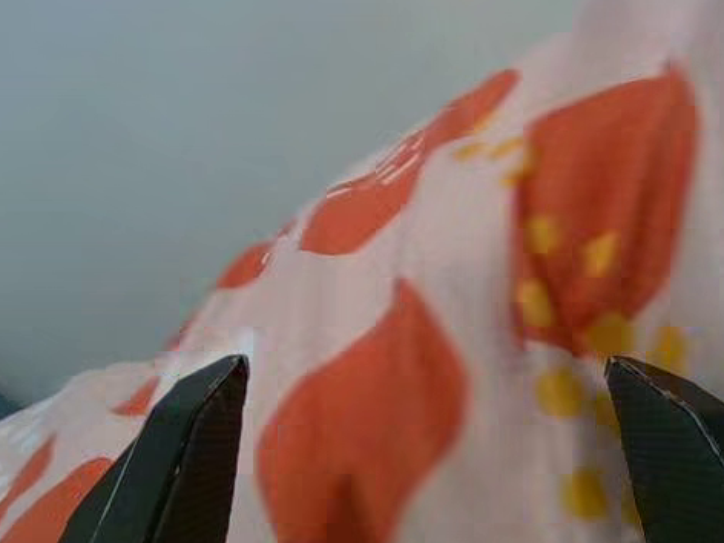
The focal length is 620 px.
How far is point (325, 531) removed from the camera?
13.2 centimetres

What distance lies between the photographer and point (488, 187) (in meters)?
0.16

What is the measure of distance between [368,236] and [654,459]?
0.12 meters

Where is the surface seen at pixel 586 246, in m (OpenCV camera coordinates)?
(0.052, -0.006, 0.139)

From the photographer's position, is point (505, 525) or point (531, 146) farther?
point (531, 146)

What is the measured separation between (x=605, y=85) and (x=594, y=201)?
0.05 meters

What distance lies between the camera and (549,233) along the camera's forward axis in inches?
5.65

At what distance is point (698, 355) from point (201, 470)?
0.10 m

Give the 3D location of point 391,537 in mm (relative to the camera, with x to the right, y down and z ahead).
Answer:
(6, 55, 125)

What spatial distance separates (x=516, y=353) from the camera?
0.13 meters

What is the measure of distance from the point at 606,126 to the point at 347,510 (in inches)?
4.45

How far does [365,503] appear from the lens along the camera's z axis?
0.430 ft

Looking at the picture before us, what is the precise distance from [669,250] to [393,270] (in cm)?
6.9

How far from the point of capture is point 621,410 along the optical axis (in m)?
0.10

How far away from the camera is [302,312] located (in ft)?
0.60

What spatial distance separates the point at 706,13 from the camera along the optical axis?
0.565ft

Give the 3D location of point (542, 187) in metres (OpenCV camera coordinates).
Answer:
(0.045, -0.021, 0.151)

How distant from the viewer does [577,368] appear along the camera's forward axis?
127 mm

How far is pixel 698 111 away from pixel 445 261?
0.07 meters

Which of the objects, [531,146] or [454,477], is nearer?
[454,477]
